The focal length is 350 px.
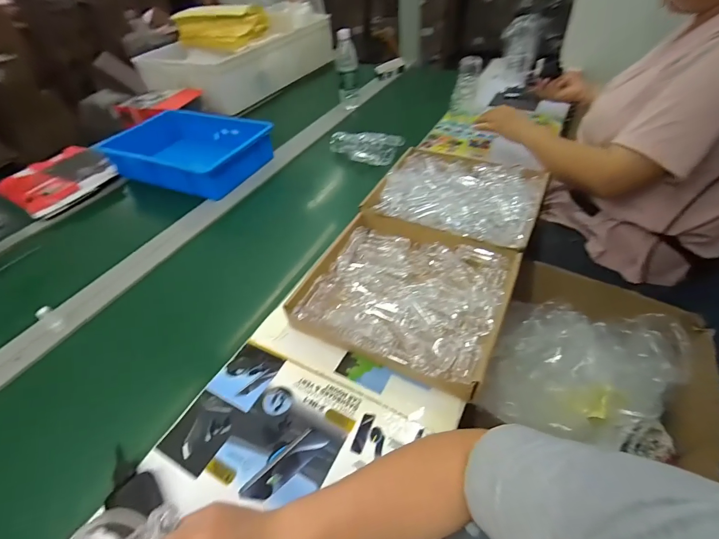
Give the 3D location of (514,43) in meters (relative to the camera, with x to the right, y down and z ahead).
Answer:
(0.556, -0.814, 1.275)

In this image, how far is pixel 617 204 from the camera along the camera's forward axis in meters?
0.772

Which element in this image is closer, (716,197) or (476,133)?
(716,197)

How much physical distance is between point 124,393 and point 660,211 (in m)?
1.167

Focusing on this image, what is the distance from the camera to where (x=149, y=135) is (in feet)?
3.387

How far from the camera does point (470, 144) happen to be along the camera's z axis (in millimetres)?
1011

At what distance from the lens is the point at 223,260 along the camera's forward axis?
2.859 ft

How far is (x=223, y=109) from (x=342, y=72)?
0.476 metres

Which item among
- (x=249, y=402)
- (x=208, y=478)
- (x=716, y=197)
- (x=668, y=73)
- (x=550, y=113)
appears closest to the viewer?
(x=208, y=478)

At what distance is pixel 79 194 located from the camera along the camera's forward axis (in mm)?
921

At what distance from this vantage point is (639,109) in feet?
2.268

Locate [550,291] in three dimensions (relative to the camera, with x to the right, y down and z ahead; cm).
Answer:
(43.0, 5.0, 79.8)

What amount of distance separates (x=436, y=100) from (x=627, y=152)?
43.46 inches

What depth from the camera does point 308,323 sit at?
1.847 ft

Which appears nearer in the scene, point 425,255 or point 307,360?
point 307,360

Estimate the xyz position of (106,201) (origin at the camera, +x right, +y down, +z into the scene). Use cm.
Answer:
(-69.5, -18.8, 97.6)

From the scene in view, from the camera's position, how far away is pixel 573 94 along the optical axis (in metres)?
0.985

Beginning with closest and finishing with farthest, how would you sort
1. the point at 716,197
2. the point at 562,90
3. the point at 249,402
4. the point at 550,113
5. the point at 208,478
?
the point at 208,478 < the point at 249,402 < the point at 716,197 < the point at 562,90 < the point at 550,113

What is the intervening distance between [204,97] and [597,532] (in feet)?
4.701

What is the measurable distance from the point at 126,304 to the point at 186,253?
0.161 m

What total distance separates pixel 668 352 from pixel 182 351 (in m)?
0.994

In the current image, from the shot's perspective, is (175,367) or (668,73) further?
(175,367)

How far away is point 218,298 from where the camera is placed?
868 millimetres
